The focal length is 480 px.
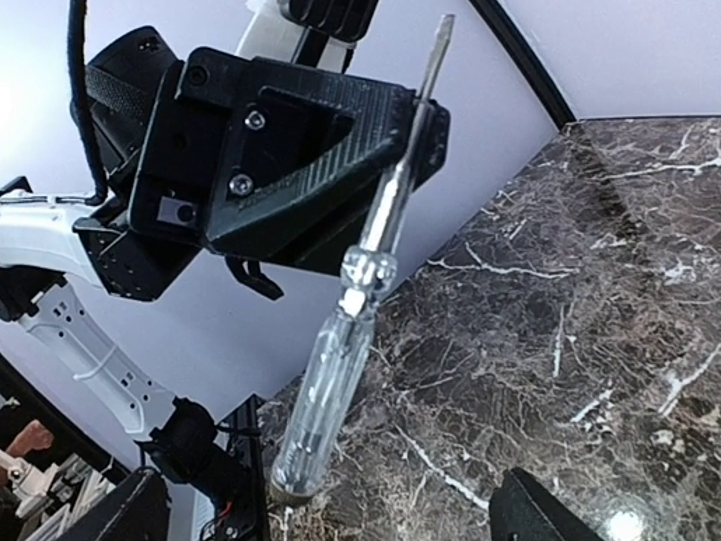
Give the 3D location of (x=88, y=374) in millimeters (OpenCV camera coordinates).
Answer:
(-284, 113, 441)

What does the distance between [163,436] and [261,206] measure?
444 millimetres

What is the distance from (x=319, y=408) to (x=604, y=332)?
1.145 feet

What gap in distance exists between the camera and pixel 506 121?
770 mm

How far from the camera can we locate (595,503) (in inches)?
10.58

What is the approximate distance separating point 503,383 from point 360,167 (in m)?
0.36

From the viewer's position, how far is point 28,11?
53.9cm

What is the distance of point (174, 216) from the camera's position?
0.519 feet

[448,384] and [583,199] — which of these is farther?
[583,199]

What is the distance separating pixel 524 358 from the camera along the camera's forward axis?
429 mm

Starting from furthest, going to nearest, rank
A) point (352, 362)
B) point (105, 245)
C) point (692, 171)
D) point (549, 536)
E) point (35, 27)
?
point (35, 27)
point (692, 171)
point (105, 245)
point (352, 362)
point (549, 536)

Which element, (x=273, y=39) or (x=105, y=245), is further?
(x=105, y=245)

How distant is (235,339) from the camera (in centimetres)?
73.6

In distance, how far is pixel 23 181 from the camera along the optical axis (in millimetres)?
379

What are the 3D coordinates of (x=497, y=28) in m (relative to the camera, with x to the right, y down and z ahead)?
(0.238, -0.406, 0.723)

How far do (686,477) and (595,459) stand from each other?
7.2 cm

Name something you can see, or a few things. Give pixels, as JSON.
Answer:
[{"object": "clear-handled screwdriver", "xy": [340, 338]}]

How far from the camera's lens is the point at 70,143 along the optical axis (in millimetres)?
608
